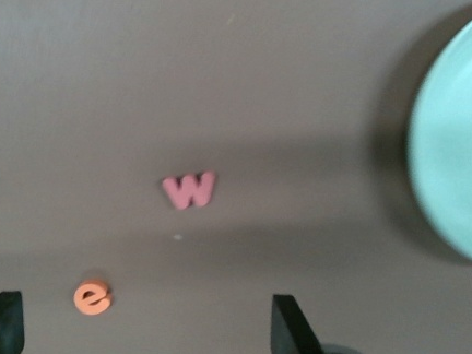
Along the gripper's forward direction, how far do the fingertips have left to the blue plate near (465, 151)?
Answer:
138 millimetres.
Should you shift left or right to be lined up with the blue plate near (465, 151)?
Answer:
Right.
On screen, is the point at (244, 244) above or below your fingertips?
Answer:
Above.
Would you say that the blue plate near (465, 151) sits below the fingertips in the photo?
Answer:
No.
